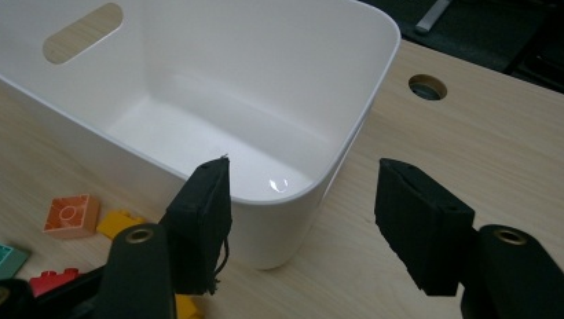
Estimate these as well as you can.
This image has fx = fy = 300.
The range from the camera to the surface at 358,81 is 25.2 centimeters.
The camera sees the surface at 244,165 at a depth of 30.4 centimeters.
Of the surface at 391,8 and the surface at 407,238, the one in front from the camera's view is the surface at 407,238.
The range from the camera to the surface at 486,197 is 30.2 centimeters.
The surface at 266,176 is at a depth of 29.9 centimeters.
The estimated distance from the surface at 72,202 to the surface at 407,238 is 28.5 centimeters.
